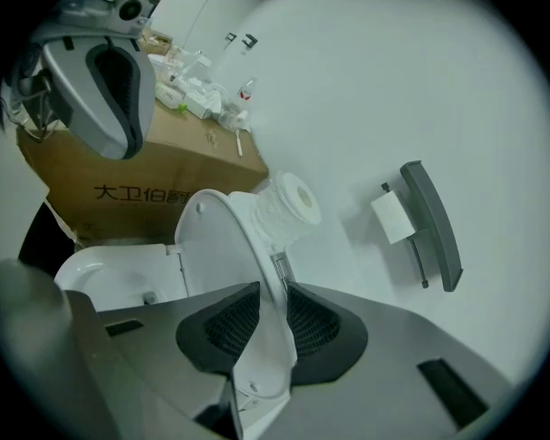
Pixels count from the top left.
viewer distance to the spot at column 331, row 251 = 39.6 centimetres
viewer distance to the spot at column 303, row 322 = 8.2 centimetres
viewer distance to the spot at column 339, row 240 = 38.0 centimetres
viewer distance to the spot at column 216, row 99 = 40.7 centimetres
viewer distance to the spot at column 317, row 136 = 40.2 centimetres
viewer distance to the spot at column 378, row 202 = 25.9 centimetres
